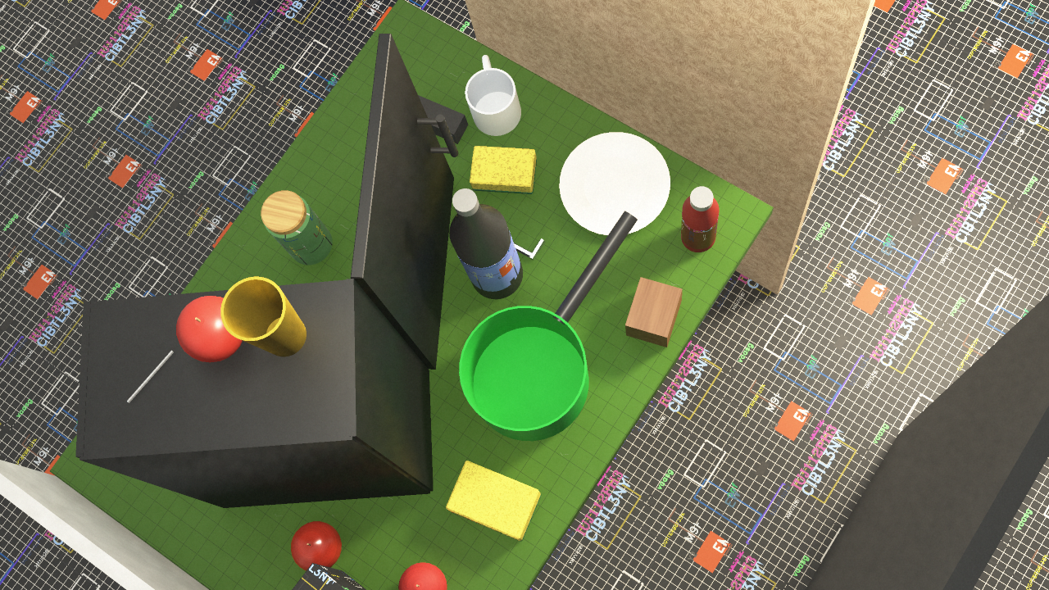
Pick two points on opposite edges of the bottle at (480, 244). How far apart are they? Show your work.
Physical size ≈ 7.3 cm
Endpoints: (458, 256), (508, 230)
Size in pixels = √((508 - 458)² + (256 - 230)²) = 56 px
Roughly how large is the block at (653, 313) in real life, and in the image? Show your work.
Physical size ≈ 8.0 cm
Endpoints: (645, 340), (662, 283)
Size in pixels = √((662 - 645)² + (340 - 283)²) = 59 px
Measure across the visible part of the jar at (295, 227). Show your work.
Physical size ≈ 6.2 cm
Endpoints: (280, 242), (313, 212)
Size in pixels = √((313 - 280)² + (242 - 212)²) = 45 px
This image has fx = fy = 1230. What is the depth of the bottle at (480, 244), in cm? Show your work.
Depth = focal length × physical size / size in pixels = 1230 × 7.3 / 56 = 160.3 cm
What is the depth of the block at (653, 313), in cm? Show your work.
Depth = focal length × physical size / size in pixels = 1230 × 8.0 / 59 = 166.8 cm
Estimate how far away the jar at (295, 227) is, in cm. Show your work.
Depth = focal length × physical size / size in pixels = 1230 × 6.2 / 45 = 169.5 cm
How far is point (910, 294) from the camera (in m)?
2.527
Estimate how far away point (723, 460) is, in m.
2.474
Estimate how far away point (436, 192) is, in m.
1.687
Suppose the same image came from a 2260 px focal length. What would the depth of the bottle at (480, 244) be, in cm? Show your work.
Depth = focal length × physical size / size in pixels = 2260 × 7.3 / 56 = 294.6 cm
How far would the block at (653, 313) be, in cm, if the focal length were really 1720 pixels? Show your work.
Depth = focal length × physical size / size in pixels = 1720 × 8.0 / 59 = 233.2 cm
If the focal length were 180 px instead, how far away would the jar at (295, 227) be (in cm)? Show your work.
Depth = focal length × physical size / size in pixels = 180 × 6.2 / 45 = 24.8 cm
